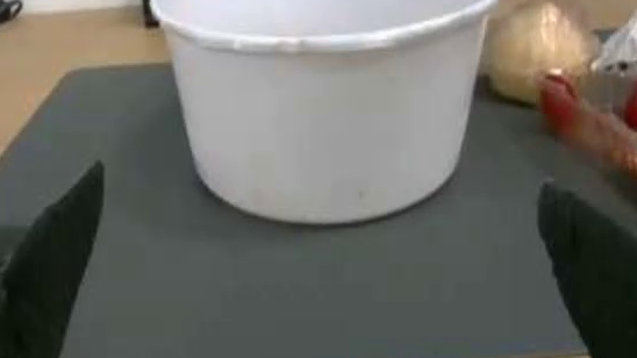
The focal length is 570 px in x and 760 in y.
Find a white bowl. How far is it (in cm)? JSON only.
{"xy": [328, 62], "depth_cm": 29.3}
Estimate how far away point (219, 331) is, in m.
0.286
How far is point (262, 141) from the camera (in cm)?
32.4
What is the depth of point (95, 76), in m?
0.585
